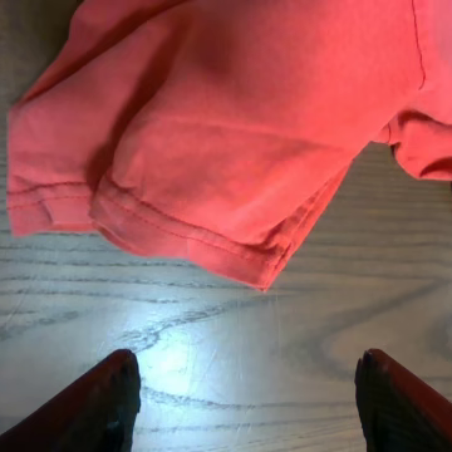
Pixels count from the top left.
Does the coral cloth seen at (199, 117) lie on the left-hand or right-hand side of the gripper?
Easy: left.

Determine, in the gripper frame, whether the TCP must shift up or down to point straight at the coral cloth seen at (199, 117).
Move up.

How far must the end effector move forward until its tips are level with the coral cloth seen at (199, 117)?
9.1 centimeters more.

